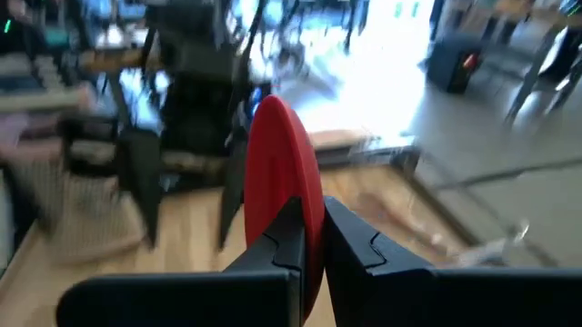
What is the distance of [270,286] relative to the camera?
34 millimetres

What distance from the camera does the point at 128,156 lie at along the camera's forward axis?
0.21 metres

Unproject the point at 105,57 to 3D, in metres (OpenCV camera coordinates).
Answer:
(-0.858, -0.488, 1.360)

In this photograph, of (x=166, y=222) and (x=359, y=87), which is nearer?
(x=166, y=222)

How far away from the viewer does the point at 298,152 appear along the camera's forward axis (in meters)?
0.09

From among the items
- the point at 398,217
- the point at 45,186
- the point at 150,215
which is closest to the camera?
the point at 150,215

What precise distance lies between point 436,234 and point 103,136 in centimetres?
52.6

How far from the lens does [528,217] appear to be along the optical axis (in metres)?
1.81

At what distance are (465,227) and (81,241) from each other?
646 millimetres

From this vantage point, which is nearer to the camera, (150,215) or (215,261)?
(150,215)

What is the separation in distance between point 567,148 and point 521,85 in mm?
808

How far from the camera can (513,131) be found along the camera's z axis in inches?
107.46

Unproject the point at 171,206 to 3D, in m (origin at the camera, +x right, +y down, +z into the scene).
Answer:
(-0.228, 0.084, 0.568)

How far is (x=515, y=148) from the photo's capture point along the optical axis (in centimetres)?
247.4

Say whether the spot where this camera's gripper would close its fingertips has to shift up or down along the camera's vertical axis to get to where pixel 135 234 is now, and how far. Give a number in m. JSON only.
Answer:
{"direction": "down", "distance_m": 0.100}

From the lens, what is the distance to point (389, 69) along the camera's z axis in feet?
13.43

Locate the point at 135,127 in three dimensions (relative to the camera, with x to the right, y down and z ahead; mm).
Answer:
(-109, -25, 209)

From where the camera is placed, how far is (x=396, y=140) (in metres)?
0.74

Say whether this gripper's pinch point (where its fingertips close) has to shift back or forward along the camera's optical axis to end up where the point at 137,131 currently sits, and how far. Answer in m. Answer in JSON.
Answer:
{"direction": "forward", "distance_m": 0.099}

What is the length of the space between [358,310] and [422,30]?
4972mm

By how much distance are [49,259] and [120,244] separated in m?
0.11

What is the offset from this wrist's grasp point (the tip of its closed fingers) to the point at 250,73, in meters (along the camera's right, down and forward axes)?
(-0.042, -0.090, 0.125)

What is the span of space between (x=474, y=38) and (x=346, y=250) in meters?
4.14

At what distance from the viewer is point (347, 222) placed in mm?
83

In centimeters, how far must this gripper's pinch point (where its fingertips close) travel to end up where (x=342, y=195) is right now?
50.7

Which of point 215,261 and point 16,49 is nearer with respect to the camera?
point 215,261

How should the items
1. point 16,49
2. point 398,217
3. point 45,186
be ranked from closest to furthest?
point 45,186
point 398,217
point 16,49
